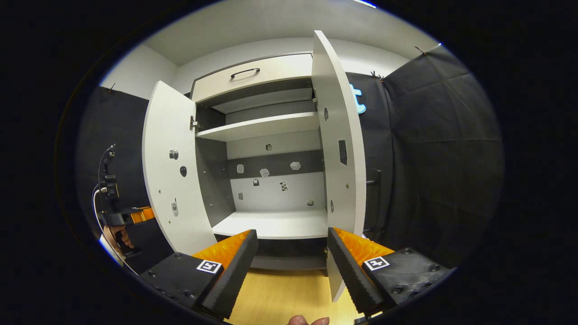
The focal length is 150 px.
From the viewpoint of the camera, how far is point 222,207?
624 millimetres

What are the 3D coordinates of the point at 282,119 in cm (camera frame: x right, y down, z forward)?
(-2.2, -16.5, 43.4)

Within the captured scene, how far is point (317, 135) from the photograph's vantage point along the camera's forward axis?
0.708m

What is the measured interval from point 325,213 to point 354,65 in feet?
4.340

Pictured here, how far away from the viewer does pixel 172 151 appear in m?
0.322

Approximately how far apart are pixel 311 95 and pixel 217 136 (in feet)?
1.498

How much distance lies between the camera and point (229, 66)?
1.357 ft

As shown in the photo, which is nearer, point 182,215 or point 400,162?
point 182,215

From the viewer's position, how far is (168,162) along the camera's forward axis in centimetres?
30.3

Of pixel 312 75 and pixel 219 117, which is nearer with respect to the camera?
pixel 312 75

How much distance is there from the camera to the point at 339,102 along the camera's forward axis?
0.186 m

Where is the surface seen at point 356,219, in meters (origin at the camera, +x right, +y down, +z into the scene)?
(0.091, 0.083, 0.171)

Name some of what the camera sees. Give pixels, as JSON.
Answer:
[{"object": "shoe cabinet", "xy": [266, 135]}]

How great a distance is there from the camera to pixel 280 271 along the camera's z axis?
552 mm

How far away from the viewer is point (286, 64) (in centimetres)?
40.0

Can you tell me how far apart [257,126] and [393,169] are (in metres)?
0.988

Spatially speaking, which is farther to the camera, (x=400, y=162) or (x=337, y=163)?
(x=400, y=162)

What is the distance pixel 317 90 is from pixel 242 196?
682mm
